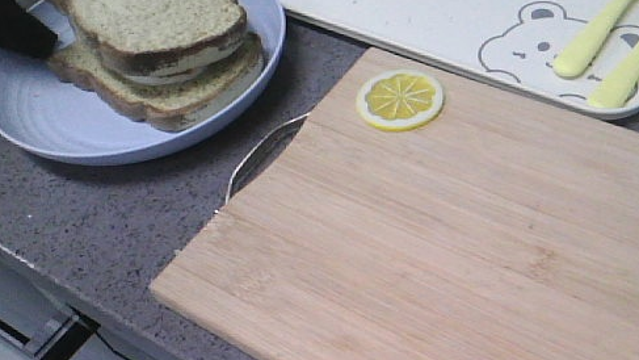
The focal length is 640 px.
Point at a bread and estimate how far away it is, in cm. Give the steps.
Location: (158, 26)
Endpoints: (75, 28), (246, 28)
Span in pixels = 246 - 75 = 171 px
Real span ≈ 11.1 cm
Distance from the camera = focal length · real span / span in pixels = 640 · 11.1 / 171 = 41.5 cm
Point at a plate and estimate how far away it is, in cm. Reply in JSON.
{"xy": [58, 121], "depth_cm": 47.3}
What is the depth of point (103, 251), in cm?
40.4
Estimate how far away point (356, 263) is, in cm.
36.4
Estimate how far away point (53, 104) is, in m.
0.48
